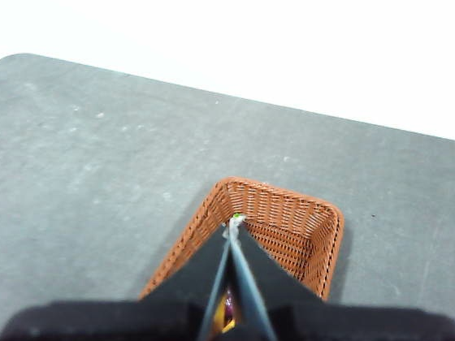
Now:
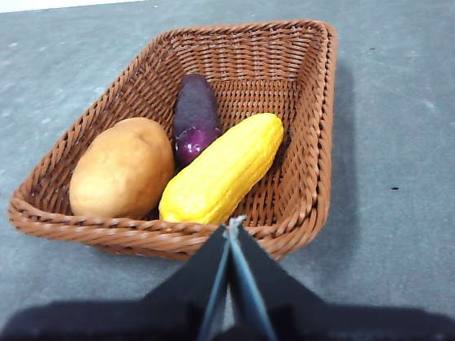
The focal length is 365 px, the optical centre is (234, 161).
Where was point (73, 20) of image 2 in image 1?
[149, 99]
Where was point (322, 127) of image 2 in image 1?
hidden
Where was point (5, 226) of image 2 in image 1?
hidden
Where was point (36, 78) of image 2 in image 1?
[119, 165]
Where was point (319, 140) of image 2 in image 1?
hidden
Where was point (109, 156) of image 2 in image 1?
hidden
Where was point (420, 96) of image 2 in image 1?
[393, 279]
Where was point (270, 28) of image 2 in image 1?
[300, 200]
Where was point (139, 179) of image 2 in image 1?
hidden
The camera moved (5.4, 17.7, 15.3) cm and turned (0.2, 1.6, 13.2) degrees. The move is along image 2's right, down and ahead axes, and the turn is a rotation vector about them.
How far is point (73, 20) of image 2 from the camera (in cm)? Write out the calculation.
Match in image 1: (149, 99)
Lens distortion: small
Without the rotation = (149, 99) rotated by (-0.2, -1.6, -13.2) degrees = (126, 122)
Disparity in y = 122 - 20 = 102 px
Pixels from centre = 122 - 161 = -39 px
Depth = (focal length * move down - pixels from centre * move ahead) / disparity = (365 * 17.7 - (-39) * 15.3) / 102 = (6460.5 - (-596.7)) / 102 = 7057.2 / 102 = 69.2 cm
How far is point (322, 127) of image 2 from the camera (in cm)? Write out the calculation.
Match in image 1: hidden, so can't triangulate
Estimated depth ≈ 24.3 cm
